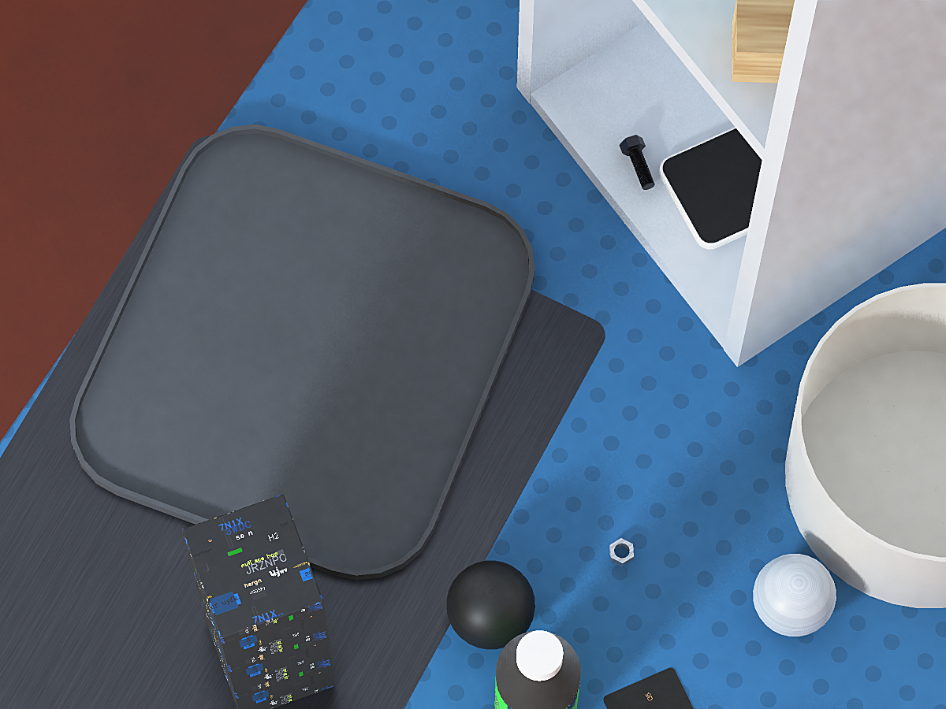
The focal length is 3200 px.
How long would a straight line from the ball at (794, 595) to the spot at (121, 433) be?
1.6 ft.
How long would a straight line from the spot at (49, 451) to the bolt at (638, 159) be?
1.5 ft.
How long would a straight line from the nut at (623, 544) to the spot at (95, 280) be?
3.1 ft.
